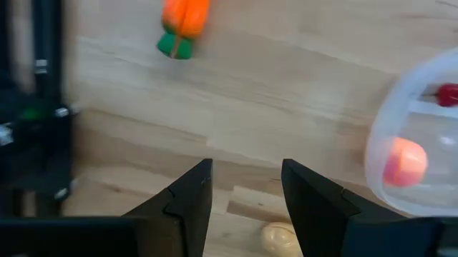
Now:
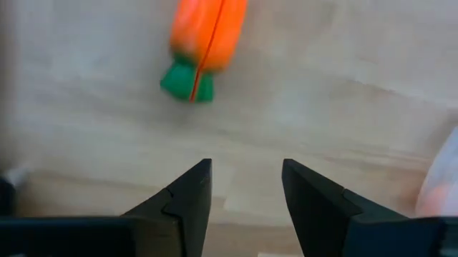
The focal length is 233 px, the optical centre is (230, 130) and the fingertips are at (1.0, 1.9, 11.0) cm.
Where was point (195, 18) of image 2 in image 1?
[174, 3]
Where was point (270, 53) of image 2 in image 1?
[232, 25]
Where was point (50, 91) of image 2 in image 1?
[94, 53]
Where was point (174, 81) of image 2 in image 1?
[164, 45]
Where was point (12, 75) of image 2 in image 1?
[74, 42]
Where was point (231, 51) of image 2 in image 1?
[201, 24]
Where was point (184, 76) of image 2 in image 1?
[170, 41]
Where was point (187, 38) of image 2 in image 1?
[170, 15]
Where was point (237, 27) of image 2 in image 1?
[205, 7]
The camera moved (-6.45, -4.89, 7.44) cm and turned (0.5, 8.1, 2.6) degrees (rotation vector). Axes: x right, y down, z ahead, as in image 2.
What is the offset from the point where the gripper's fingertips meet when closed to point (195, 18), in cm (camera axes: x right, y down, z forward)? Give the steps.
In image 1: (174, 3)
Lens distortion: small
Without the rotation = (174, 3) rotated by (-0.5, -8.1, -2.6) degrees = (132, 3)
Shift in x = 132 - 195 = -63 px
Pixels from centre = 132 - 230 = -98 px
Depth = (focal length · move right - pixels from centre · move ahead) / shift = (233 · (-6.45) - (-98) · 7.44) / (-63) = (-1502.85 - (-729.12)) / (-63) = -773.73 / (-63) = 12.3 cm
Right of the camera ≈ -1.9 cm
Down from the camera ≈ -6.0 cm
From the fingertips = (right, down, depth) - fingertips = (-1.9, -6.0, 12.3) - (1.0, 1.9, 11.0) = (-2.9, -7.9, 1.3) cm
Would closing now pinch that exact spot? no
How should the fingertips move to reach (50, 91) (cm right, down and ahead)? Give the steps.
In image 1: (94, 53)
Lens distortion: small
Without the rotation = (94, 53) rotated by (-0.5, -8.1, -2.6) degrees = (42, 55)
Shift in y = 55 - 91 = -36 px
Pixels from centre = 55 - 130 = -75 px
Depth = (focal length · move down - pixels from centre · move ahead) / shift = (233 · (-4.89) - (-75) · 7.44) / (-36) = (-1139.37 - (-558)) / (-36) = -581.37 / (-36) = 16.1 cm
Right of the camera ≈ -12.6 cm
Down from the camera ≈ -2.8 cm
From the fingertips = (right, down, depth) - fingertips = (-12.6, -2.8, 16.1) - (1.0, 1.9, 11.0) = (-13.6, -4.7, 5.1) cm
Would closing now pinch that exact spot? no
